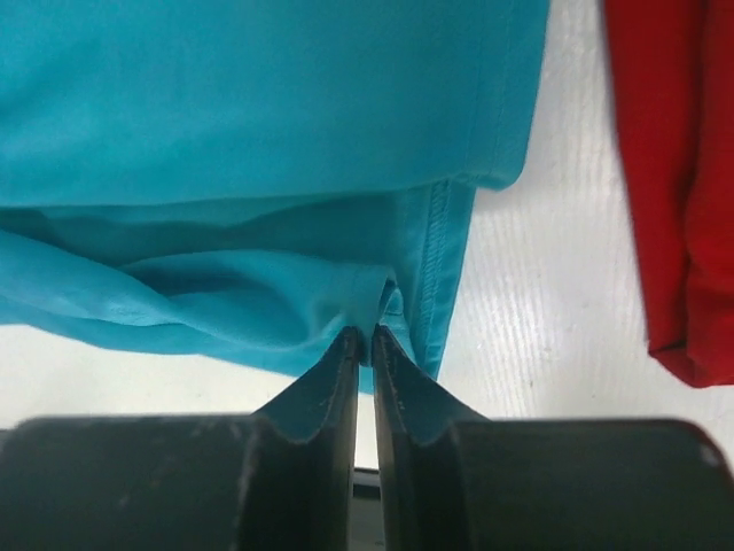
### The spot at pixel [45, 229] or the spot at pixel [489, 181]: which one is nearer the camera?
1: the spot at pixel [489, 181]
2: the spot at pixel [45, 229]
1

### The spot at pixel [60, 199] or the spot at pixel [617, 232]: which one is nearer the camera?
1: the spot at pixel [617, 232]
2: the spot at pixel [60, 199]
1

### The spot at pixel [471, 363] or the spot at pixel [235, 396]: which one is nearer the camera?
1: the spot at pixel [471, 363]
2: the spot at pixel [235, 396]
1

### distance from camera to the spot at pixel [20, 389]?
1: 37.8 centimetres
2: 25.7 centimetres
1

